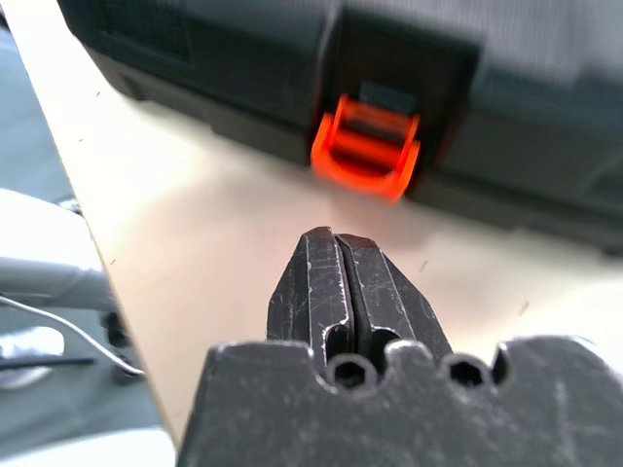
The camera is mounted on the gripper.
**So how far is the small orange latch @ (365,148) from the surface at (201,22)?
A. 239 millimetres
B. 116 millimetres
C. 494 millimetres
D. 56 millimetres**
D

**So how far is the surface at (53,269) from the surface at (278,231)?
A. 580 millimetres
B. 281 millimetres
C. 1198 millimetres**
B

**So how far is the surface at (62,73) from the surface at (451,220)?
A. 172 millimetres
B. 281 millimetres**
A

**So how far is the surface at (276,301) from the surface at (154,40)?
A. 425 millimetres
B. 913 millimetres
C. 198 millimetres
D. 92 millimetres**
D

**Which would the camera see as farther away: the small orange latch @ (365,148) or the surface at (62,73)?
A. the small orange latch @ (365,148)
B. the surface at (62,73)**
B

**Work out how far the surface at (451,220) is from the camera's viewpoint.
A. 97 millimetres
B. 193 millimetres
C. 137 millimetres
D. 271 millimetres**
C

